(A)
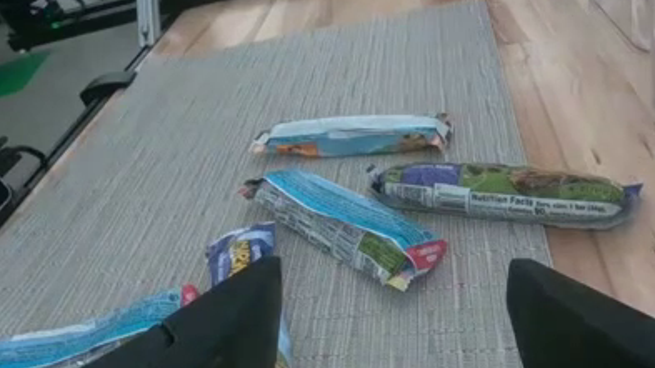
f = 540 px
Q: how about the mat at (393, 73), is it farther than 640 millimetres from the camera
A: No
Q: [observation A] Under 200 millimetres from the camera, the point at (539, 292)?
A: Yes
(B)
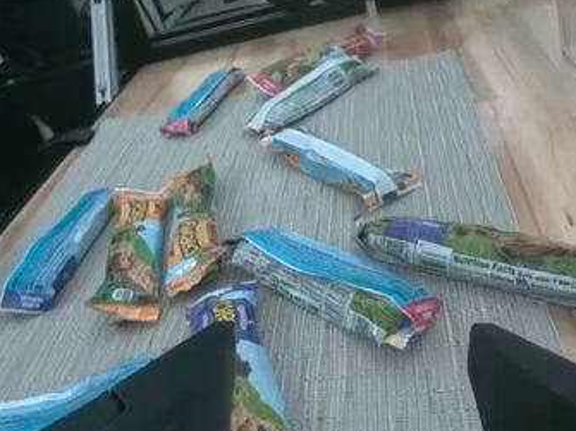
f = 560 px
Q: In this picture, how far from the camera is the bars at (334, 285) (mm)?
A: 276 millimetres
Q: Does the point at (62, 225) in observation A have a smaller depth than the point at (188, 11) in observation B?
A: Yes
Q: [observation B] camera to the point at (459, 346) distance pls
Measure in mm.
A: 247 millimetres
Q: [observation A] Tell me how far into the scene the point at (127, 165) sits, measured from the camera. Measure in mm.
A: 429 millimetres
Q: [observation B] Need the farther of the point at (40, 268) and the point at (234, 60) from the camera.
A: The point at (234, 60)
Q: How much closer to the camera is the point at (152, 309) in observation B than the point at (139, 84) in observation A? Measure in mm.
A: 253 millimetres
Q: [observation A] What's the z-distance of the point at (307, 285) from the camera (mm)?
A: 278 millimetres
